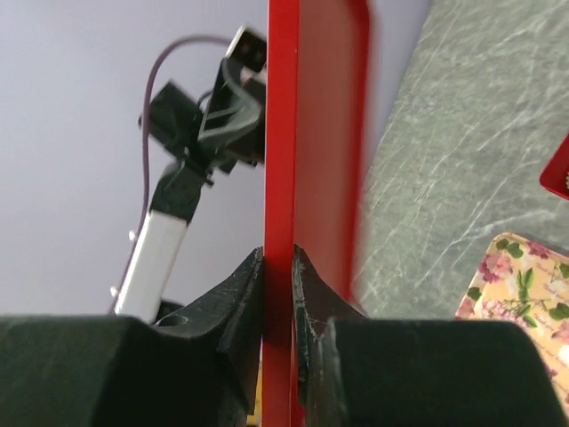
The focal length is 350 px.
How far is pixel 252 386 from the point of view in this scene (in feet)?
0.317

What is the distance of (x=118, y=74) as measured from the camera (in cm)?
69.3

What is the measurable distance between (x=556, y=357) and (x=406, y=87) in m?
0.596

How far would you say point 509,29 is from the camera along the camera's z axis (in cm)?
53.6

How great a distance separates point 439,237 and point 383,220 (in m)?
0.176

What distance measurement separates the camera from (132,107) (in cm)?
71.5

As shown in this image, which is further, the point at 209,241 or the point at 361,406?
the point at 209,241

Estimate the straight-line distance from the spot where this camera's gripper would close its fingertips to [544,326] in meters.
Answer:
0.387

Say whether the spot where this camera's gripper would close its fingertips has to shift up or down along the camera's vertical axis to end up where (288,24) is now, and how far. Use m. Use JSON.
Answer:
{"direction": "up", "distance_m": 0.081}

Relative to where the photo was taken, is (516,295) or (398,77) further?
(398,77)

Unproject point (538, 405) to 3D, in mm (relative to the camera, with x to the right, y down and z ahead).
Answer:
(20, 16, 29)

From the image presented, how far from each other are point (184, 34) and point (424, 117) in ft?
1.667

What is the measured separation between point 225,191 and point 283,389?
0.708m

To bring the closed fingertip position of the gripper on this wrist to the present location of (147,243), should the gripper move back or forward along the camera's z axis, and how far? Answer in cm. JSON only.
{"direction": "forward", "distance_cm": 31.5}

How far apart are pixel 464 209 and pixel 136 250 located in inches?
19.10

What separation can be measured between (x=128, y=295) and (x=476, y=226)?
51.1 centimetres

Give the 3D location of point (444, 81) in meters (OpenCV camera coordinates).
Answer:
(0.290, -0.247, 0.659)

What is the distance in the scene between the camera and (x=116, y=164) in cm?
74.0

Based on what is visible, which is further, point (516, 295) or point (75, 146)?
point (75, 146)

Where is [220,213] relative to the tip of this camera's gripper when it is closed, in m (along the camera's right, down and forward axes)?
(-0.161, -0.013, 0.671)

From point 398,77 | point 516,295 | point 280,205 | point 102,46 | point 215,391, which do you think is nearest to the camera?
point 215,391

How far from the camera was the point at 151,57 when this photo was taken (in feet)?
2.286

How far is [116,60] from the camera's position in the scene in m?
0.686

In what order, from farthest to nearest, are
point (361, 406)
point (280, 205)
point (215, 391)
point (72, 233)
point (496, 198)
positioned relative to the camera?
1. point (72, 233)
2. point (496, 198)
3. point (280, 205)
4. point (215, 391)
5. point (361, 406)

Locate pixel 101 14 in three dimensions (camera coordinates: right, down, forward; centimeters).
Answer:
(-36.2, -37.6, 66.0)

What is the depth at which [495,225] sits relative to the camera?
48.0 centimetres

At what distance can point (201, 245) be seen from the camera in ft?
2.730
